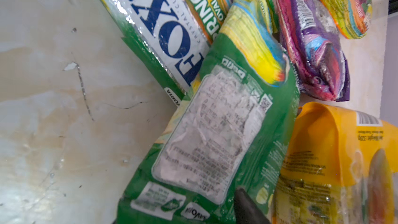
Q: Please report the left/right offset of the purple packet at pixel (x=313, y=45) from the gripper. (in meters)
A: 0.113 meters to the right.
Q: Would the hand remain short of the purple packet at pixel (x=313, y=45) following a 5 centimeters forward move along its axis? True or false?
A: true
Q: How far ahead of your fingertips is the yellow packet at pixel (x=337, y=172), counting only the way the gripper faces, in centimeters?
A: 2.9 centimeters from the fingertips.
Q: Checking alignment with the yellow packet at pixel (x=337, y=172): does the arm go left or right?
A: For the yellow packet at pixel (x=337, y=172), it's right.
